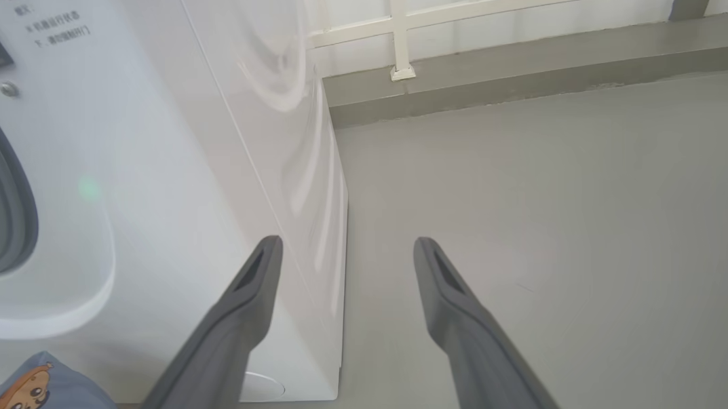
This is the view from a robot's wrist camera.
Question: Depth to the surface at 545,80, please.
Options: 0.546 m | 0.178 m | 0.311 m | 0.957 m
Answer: 0.957 m

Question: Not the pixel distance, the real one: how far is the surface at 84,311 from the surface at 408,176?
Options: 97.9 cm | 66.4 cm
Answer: 66.4 cm

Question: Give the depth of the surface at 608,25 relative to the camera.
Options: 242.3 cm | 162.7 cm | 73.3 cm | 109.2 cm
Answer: 109.2 cm

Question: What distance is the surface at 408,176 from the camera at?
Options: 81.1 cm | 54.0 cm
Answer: 81.1 cm

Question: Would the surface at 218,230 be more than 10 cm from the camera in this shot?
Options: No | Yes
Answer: Yes

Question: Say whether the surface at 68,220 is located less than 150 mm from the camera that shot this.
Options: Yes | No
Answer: No

